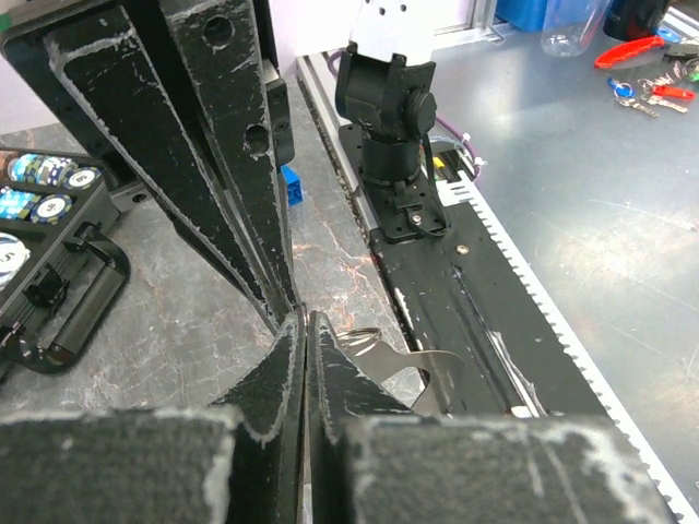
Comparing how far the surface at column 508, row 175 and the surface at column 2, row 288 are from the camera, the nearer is the surface at column 2, row 288.
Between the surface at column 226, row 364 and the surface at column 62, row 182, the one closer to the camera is the surface at column 226, row 364.
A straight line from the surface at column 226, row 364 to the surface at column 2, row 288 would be 8.0 in long.
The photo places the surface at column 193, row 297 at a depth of 17.4 in.
